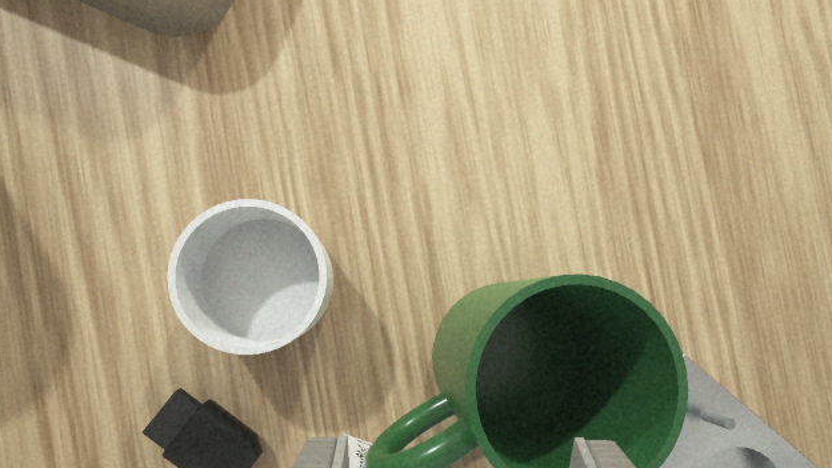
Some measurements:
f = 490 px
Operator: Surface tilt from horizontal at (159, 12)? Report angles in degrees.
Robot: 90
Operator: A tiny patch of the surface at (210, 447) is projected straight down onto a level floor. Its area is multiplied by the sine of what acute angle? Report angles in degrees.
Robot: 90
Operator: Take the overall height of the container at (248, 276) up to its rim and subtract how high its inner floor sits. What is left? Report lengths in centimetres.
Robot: 3
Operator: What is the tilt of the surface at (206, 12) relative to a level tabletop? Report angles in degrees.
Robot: 90
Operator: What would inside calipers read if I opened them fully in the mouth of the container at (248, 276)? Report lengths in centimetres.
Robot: 5
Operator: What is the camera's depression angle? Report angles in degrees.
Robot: 81
